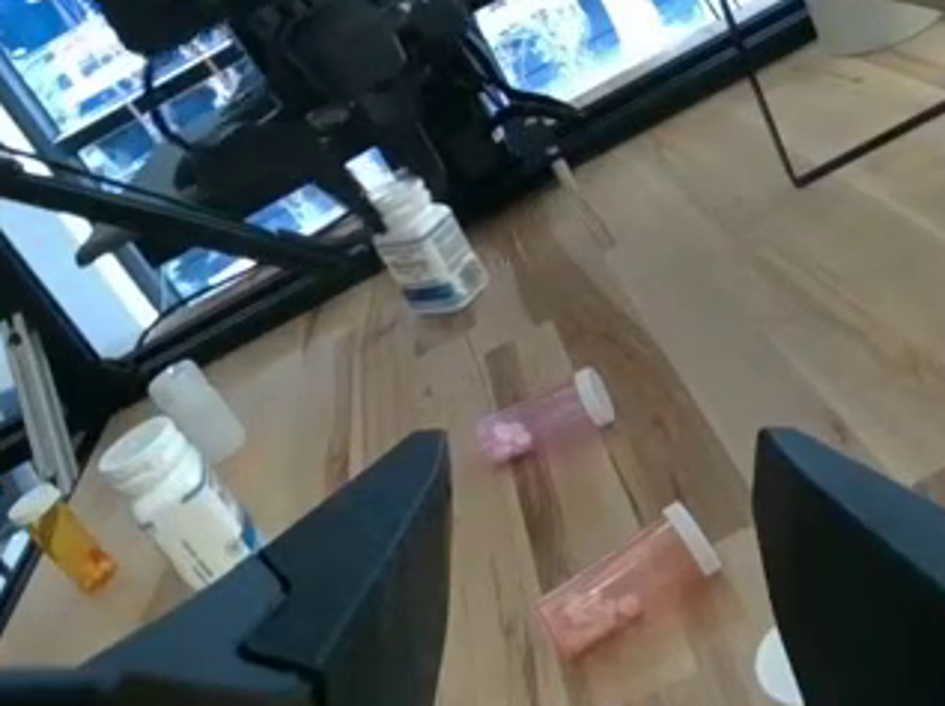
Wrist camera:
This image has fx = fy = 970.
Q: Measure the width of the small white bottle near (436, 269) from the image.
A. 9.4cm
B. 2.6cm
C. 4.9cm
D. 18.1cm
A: C. 4.9cm
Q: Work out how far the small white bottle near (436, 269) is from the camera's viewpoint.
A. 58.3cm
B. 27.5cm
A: A. 58.3cm
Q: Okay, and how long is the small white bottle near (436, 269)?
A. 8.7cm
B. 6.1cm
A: A. 8.7cm
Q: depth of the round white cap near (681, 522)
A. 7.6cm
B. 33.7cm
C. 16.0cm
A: B. 33.7cm
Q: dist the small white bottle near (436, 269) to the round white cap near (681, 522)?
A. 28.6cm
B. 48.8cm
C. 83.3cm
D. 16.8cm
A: A. 28.6cm
